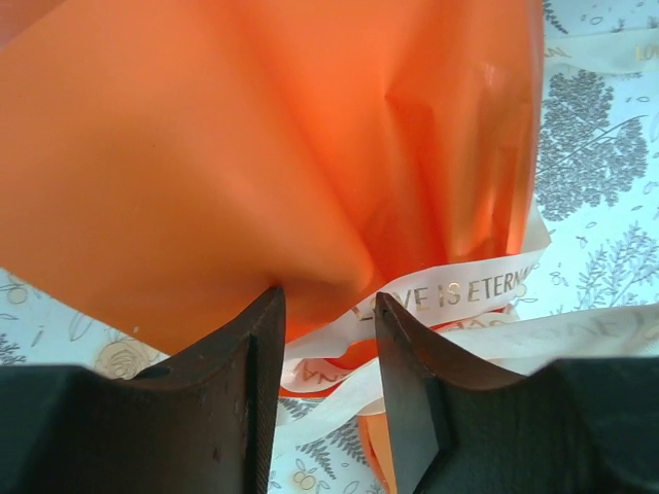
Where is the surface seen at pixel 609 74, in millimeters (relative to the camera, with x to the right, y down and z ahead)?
(179, -109, 252)

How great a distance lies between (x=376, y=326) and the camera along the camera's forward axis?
0.471 ft

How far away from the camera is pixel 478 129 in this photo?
171 millimetres

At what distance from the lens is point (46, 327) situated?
7.94 inches

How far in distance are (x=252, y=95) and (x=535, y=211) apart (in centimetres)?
19.4

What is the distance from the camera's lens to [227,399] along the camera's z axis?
0.230 feet

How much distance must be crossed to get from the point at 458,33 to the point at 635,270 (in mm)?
212

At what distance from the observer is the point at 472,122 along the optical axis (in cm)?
16.9

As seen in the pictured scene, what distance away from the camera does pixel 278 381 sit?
0.422ft

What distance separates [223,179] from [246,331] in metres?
0.052

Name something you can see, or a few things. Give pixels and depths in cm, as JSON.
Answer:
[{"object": "paper", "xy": [206, 155], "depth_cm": 12.4}]

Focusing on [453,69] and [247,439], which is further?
[453,69]

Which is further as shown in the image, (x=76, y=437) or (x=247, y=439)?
(x=247, y=439)

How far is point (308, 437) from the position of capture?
225 mm

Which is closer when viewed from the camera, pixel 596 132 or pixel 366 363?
pixel 366 363

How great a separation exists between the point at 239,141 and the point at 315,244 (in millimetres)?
46

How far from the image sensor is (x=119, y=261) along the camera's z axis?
12.8 cm

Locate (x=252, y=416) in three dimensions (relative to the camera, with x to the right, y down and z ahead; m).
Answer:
(-0.016, 0.038, 0.091)
